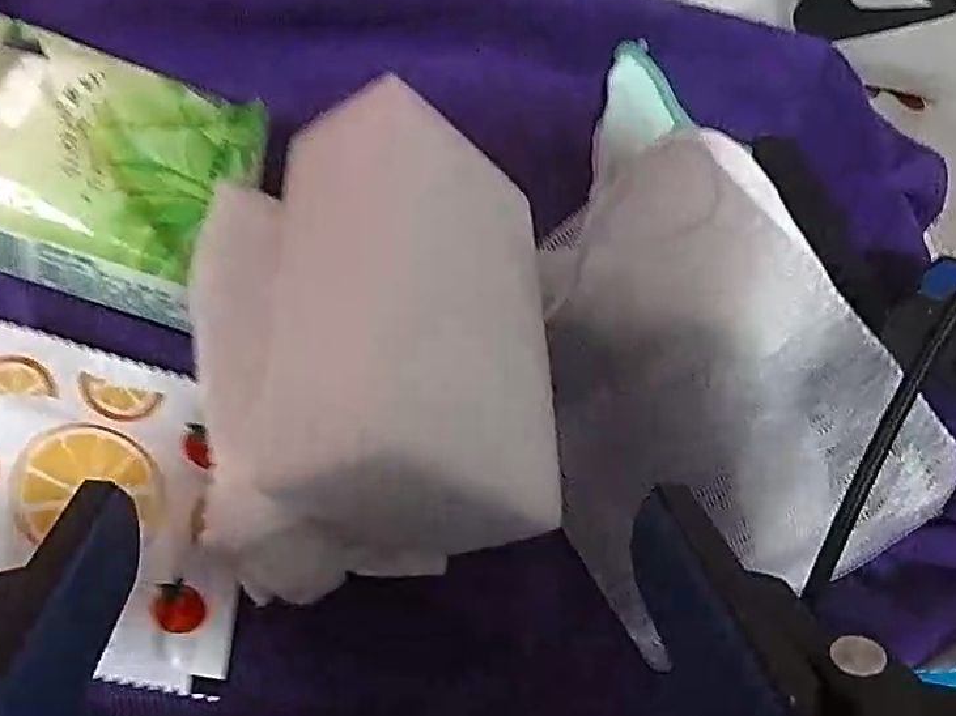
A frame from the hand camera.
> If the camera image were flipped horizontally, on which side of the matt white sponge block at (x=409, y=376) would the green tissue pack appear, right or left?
Right.
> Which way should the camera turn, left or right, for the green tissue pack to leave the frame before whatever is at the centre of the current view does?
Right.
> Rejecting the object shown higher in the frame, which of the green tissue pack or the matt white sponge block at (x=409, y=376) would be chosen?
The matt white sponge block.
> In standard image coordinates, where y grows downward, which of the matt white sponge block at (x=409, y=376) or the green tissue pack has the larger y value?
The matt white sponge block.
